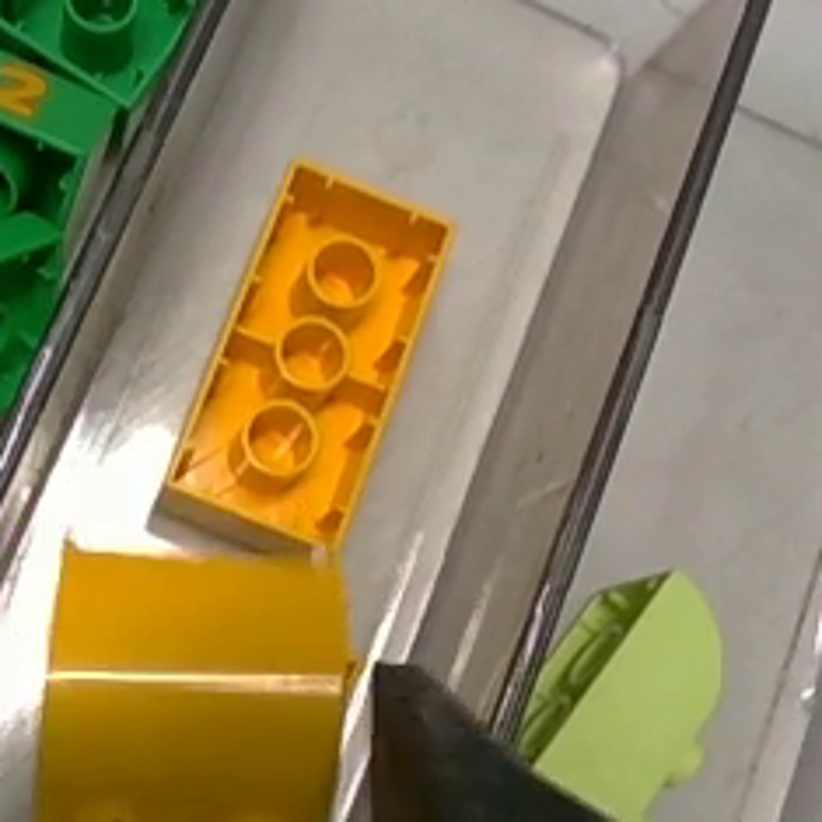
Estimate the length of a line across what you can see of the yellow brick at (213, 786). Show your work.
Physical size ≈ 2.9 cm
Edges: (40, 768), (332, 799)
Size in the image = √((332 − 40)² + (799 − 768)²) = 294 px
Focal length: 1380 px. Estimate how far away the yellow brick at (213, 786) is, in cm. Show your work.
Depth = focal length × physical size ÷ size in the image = 1380 × 2.9 ÷ 294 = 13.6 cm
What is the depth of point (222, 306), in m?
0.260
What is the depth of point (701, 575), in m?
0.265
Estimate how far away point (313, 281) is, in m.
0.237
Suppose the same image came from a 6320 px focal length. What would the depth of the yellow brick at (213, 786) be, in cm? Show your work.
Depth = focal length × physical size ÷ size in the image = 6320 × 2.9 ÷ 294 = 62.3 cm
